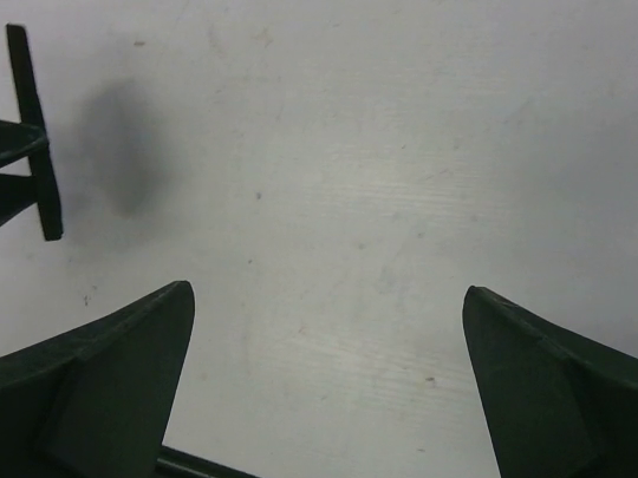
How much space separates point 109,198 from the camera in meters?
0.43

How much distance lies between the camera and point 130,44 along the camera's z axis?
421mm

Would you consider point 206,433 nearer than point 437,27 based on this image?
No

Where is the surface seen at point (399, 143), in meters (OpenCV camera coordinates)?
(0.058, -0.069, 0.331)

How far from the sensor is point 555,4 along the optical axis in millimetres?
295

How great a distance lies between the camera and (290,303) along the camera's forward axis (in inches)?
14.19

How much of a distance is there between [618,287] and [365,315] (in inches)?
6.50

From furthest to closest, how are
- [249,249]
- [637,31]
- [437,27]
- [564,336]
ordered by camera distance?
[249,249]
[437,27]
[637,31]
[564,336]

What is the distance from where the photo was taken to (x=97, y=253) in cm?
43.1

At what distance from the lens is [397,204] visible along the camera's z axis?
33.1 centimetres

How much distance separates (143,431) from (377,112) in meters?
0.28

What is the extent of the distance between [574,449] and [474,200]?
248 millimetres

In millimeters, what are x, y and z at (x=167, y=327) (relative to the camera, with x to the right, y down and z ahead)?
(-41, 24, 128)

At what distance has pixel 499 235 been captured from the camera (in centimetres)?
30.6

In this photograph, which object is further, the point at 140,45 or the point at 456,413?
the point at 140,45

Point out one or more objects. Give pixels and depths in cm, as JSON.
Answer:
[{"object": "held phone", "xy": [46, 191], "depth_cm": 31.8}]

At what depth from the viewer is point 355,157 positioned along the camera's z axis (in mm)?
343
